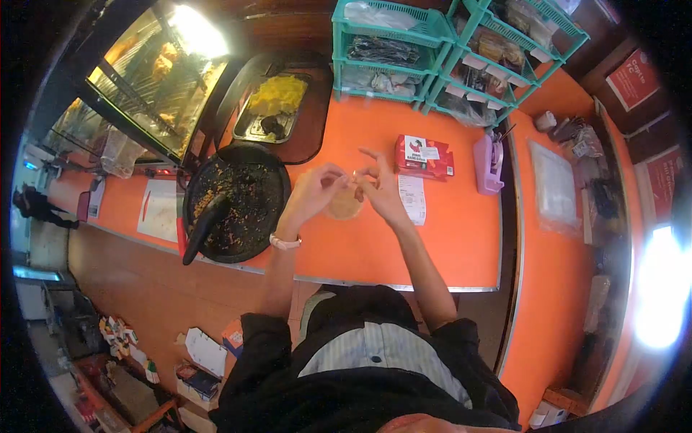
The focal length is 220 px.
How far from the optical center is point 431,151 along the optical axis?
59.6cm

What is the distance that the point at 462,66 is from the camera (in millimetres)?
522

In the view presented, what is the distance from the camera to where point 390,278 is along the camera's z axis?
71.4 centimetres

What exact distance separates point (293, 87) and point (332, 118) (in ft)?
0.614

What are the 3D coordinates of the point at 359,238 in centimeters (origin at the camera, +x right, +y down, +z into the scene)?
(3.0, 4.4, 67.1)

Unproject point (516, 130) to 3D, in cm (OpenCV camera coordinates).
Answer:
(63.4, -35.6, 61.0)

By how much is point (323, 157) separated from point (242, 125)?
1.036 feet

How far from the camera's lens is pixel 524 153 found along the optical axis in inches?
23.14

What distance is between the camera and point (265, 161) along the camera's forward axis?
1.956ft

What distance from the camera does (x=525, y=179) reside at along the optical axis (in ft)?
1.880

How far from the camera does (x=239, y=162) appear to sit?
0.587m

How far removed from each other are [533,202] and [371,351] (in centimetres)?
70.1

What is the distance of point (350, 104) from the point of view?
647 millimetres

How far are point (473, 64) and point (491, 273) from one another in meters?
0.677

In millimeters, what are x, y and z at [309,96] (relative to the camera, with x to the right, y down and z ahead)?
(-133, -419, 635)

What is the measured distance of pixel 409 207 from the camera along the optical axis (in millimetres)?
613

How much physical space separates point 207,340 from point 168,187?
1.248 m
